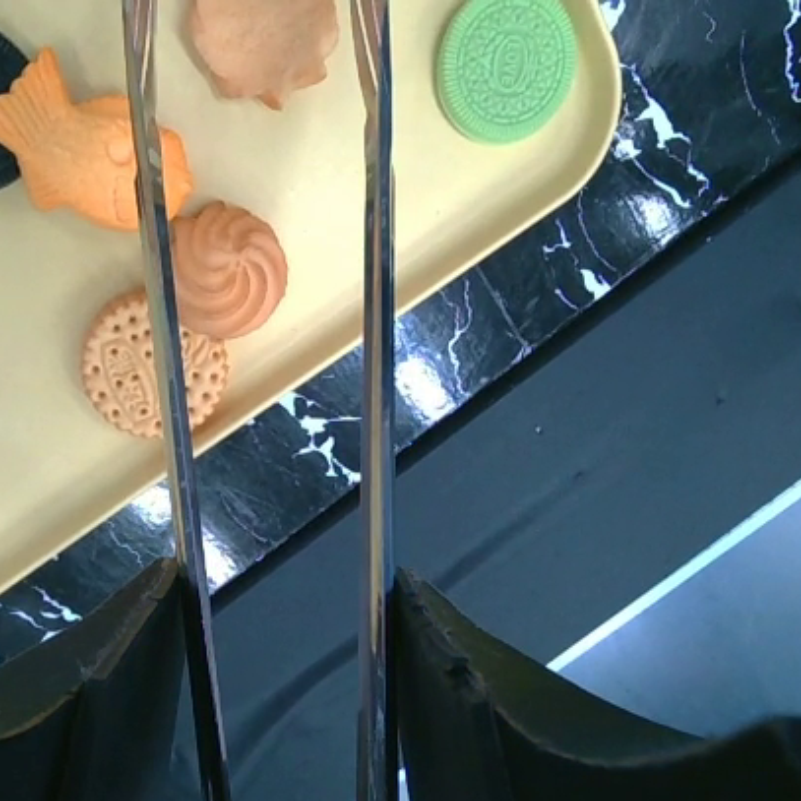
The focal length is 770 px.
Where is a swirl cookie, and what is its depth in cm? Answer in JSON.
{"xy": [227, 270], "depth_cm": 23.4}
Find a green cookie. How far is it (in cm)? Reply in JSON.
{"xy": [510, 67], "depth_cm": 23.8}
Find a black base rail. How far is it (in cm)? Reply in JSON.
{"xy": [611, 453], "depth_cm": 30.7}
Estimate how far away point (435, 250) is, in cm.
26.2
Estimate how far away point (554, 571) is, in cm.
32.3
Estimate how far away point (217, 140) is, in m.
0.238
